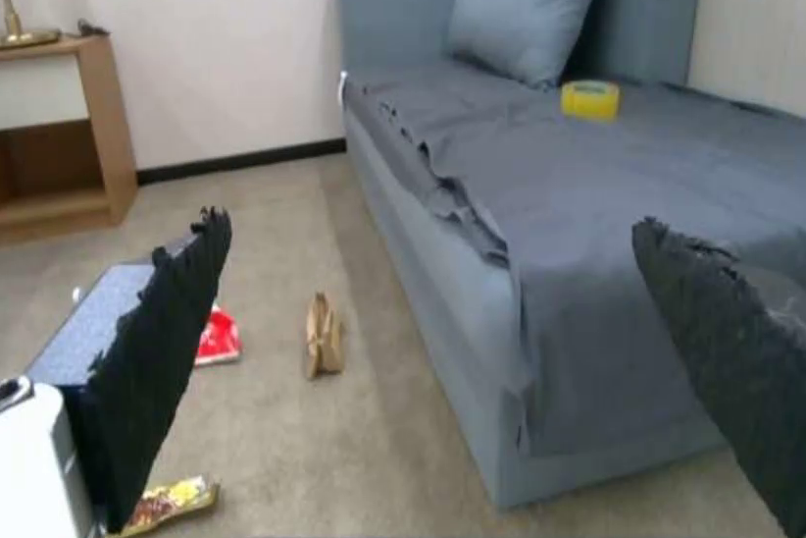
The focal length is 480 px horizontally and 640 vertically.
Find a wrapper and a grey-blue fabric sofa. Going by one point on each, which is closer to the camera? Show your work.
Wrapper: pixel (167, 502), depth: about 72.6 cm
Grey-blue fabric sofa: pixel (603, 210), depth: about 65.4 cm
Depths: 65.4 < 72.6
Closer: grey-blue fabric sofa
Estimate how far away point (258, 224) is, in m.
1.520
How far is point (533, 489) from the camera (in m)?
0.699
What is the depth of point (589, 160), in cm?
80.6
